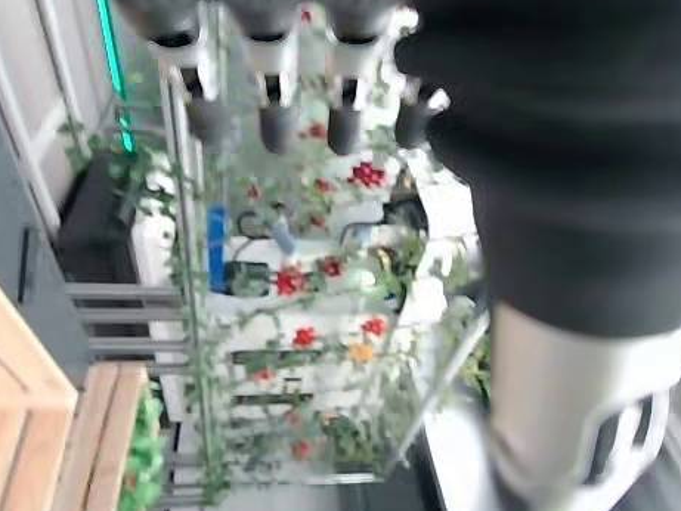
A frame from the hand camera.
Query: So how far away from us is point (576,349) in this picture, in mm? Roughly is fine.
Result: approx. 80 millimetres
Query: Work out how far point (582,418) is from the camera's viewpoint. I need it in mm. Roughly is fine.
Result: approx. 89 millimetres
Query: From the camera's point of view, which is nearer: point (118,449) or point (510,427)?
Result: point (510,427)
